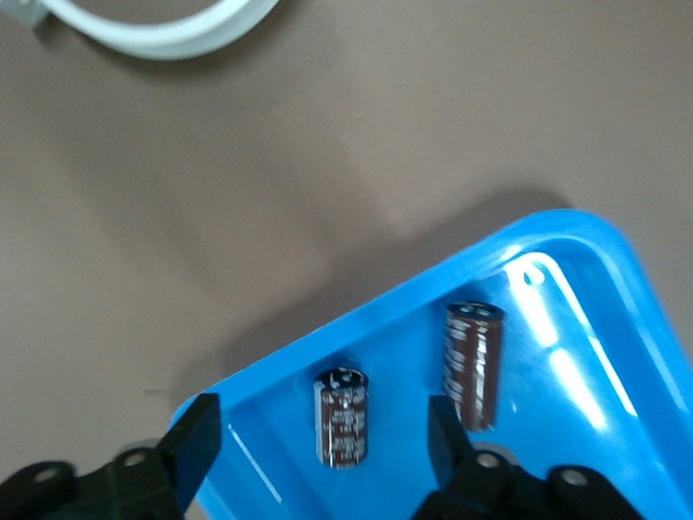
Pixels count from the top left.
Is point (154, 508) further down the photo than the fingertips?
Yes.
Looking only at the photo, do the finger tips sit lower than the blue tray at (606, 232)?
Yes.
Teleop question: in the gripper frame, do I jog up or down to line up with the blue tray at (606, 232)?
In the gripper's frame, the vertical direction toward the blue tray at (606, 232) is up.
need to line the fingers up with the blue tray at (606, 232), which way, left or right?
To bring the tool in line with the blue tray at (606, 232), nudge it right.
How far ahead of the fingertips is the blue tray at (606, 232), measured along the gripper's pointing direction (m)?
Ignoring sideways offset, the blue tray at (606, 232) is ahead of the fingertips along the gripper's axis by 0.024 meters.
